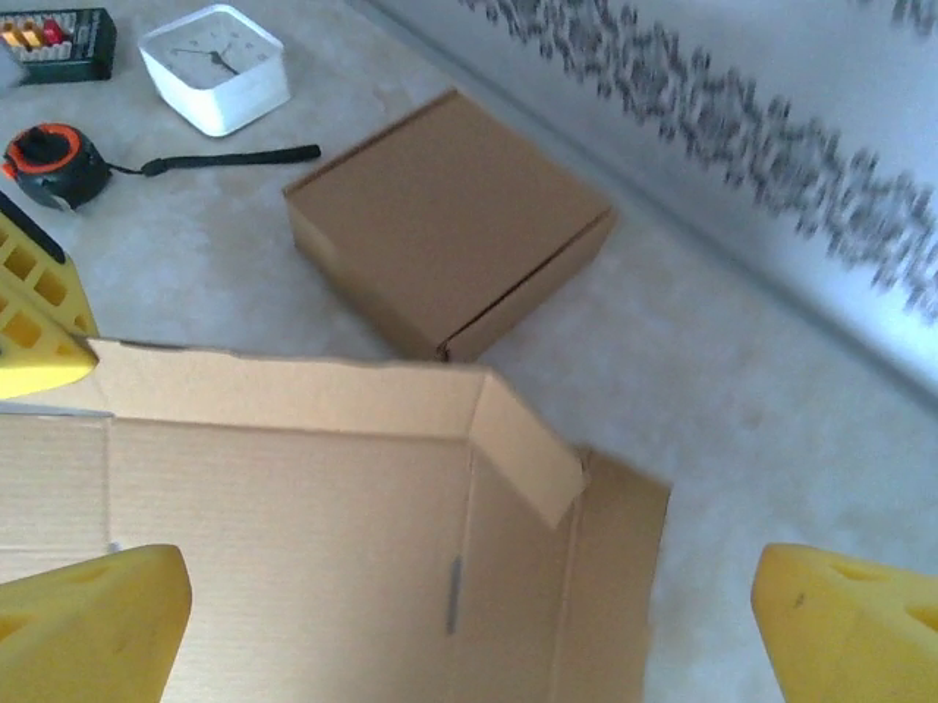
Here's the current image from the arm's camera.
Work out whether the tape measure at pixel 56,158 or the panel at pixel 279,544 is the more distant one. tape measure
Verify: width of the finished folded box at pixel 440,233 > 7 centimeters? yes
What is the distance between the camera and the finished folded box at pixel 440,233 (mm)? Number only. 354
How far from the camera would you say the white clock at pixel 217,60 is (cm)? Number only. 43.7
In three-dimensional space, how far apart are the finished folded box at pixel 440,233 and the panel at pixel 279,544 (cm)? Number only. 20.0
